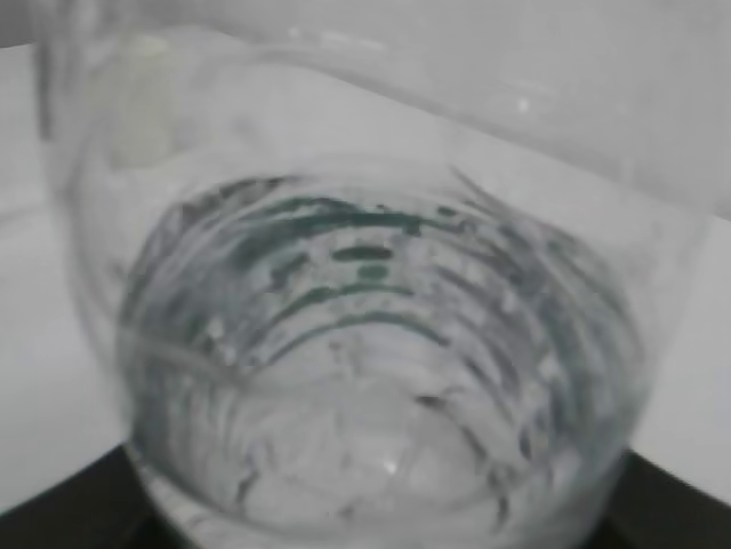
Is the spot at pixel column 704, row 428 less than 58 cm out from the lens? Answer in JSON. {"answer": true}
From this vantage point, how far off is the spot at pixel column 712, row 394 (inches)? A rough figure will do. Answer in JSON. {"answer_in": 11}
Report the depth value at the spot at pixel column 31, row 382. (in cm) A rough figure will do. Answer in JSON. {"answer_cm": 27}
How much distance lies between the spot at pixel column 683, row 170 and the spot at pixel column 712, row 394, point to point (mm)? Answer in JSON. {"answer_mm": 240}
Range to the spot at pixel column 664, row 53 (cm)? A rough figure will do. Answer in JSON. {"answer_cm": 42}
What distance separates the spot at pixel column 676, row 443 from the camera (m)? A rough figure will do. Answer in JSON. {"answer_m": 0.25}
